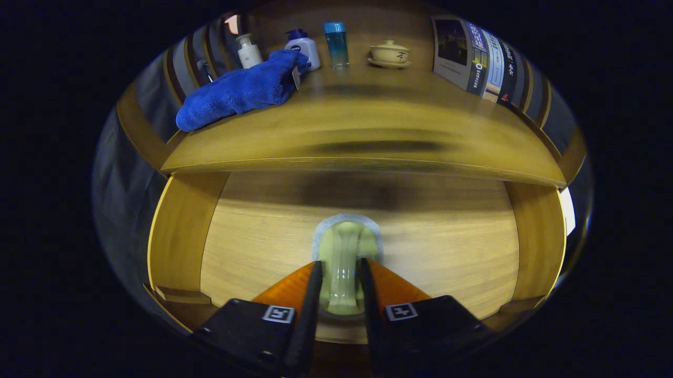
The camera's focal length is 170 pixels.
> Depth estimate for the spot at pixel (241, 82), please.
Estimated at 129 millimetres.
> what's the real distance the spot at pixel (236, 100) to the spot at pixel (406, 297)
I get 261 millimetres.
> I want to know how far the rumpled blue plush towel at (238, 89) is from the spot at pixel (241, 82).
About 11 millimetres.
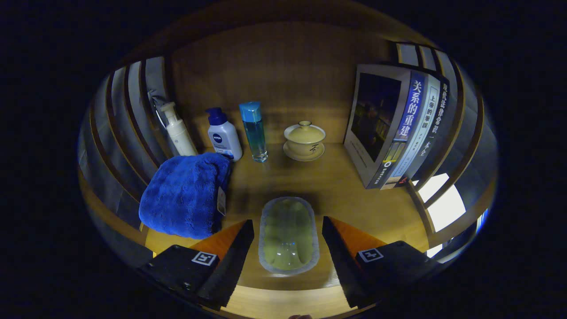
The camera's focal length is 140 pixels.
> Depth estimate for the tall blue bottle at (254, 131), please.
Estimated at 252 millimetres.
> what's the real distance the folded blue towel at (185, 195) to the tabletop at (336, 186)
I get 247 millimetres.
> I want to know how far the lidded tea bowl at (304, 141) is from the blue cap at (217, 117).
About 184 millimetres.
